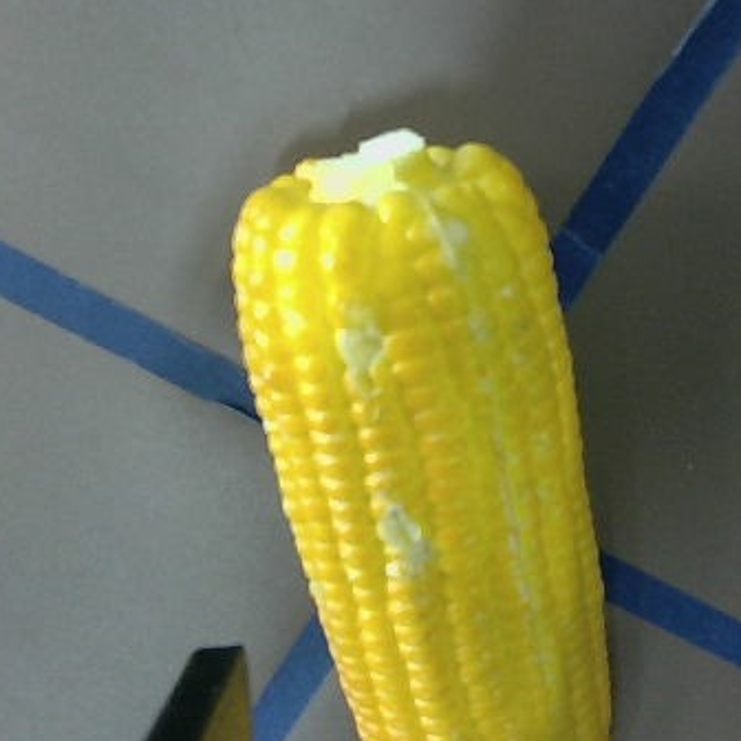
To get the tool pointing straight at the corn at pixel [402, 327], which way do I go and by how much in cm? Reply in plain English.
Needs 2.3 cm left and 5.4 cm up to point at the corn.

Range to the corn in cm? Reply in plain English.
The camera is 14.7 cm from the corn.

